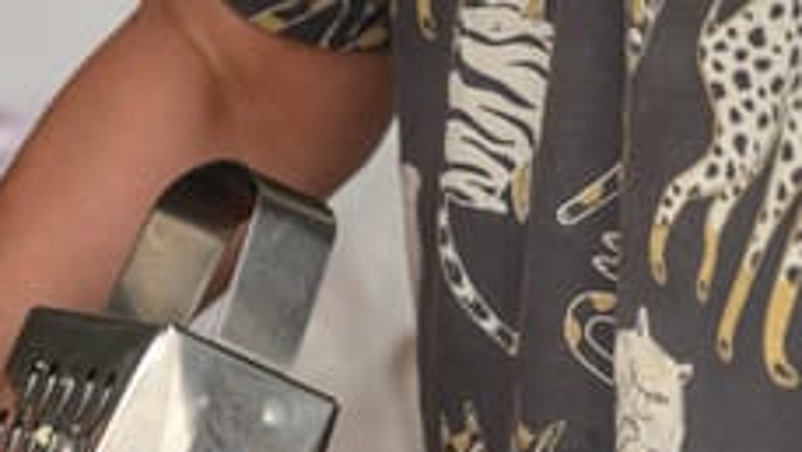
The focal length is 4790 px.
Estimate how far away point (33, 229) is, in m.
1.516
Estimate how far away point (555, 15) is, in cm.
134.3
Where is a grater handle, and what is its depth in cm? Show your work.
Position in the image: (257, 264)
Endpoints: (131, 250), (323, 268)
Span in pixels = sqrt((323 - 131)^2 + (268 - 250)^2) = 193 px
True span ≈ 5.5 cm
Distance from the camera = focal length * true span / span in pixels = 4790 * 5.5 / 193 = 136.5 cm
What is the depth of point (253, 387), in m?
1.342
